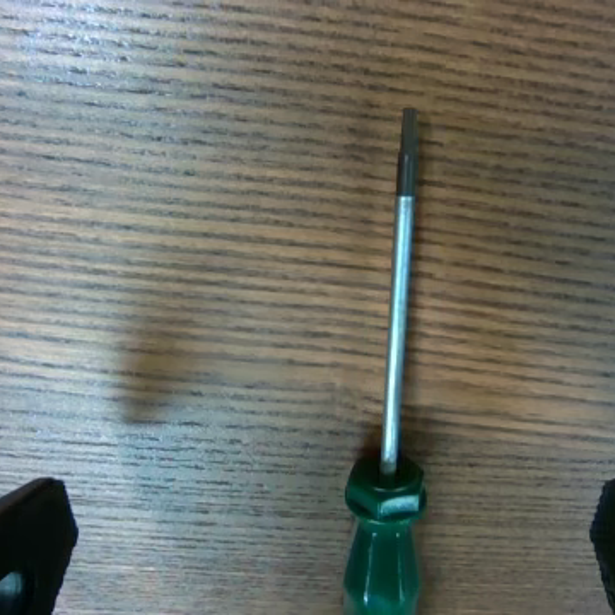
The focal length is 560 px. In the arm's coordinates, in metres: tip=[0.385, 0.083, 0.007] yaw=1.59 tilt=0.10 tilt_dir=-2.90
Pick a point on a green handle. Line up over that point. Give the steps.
Green handle: pixel (385, 550)
Going straight down, the gripper lands at: (335, 440)
Gap right in the picture ≈ 0.011 m
Gap up in the picture ≈ -0.016 m
Picture right, in the arm's axes = (cos(yaw), sin(yaw)) = (cos(1.59), sin(1.59)) = (-0.019, 1.000)
Picture up, in the arm's axes = (-sin(yaw), cos(yaw)) = (-1.000, -0.019)
Move = gap right × picture right + gap up × picture up = 0.011 × (-0.019, 1.000) + (-0.016) × (-1.000, -0.019) = (0.016, 0.011) m
Goal = tip + move = (0.385, 0.083) + (0.016, 0.011) = (0.401, 0.094) m
Distance to move = √(0.016² + 0.011²) = 0.019 m
Already lined up (within 0.02 m)? 0.019 < 0.02, so yes
